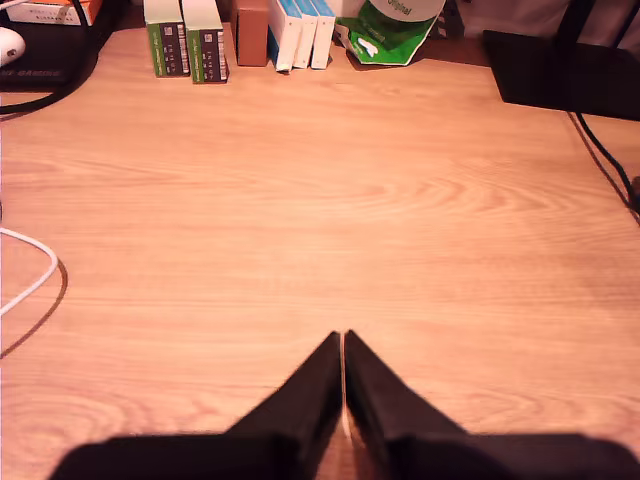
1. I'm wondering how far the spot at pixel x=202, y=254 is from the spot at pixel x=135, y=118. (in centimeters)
My estimate is 16.9 cm.
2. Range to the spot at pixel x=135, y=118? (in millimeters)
The depth is 375 mm.
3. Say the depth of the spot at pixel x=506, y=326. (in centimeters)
Approximately 26.1 cm.
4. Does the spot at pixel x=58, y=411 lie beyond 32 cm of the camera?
no
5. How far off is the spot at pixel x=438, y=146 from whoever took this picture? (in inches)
Estimated at 15.4 in.
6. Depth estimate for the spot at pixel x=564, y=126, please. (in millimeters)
Roughly 433 mm.
